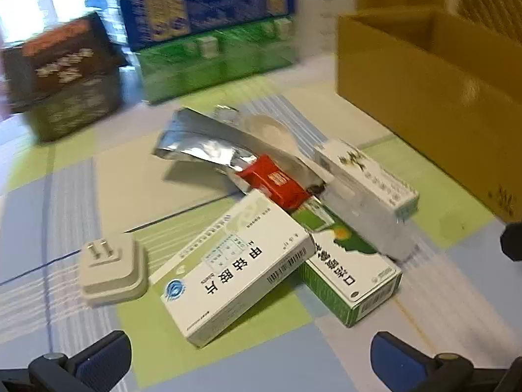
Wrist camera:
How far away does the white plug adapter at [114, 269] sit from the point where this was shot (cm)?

It's 31.3 cm away.

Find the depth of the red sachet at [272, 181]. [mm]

The red sachet at [272, 181] sits about 333 mm away.

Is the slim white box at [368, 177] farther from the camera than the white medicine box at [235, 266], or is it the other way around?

I'd go with the slim white box.

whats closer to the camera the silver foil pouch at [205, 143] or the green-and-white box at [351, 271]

The closer one is the green-and-white box.

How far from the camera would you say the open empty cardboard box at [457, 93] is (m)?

The camera is 0.318 m from the open empty cardboard box at [457, 93].

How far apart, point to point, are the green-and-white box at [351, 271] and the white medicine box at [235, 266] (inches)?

My estimate is 3.6 in.

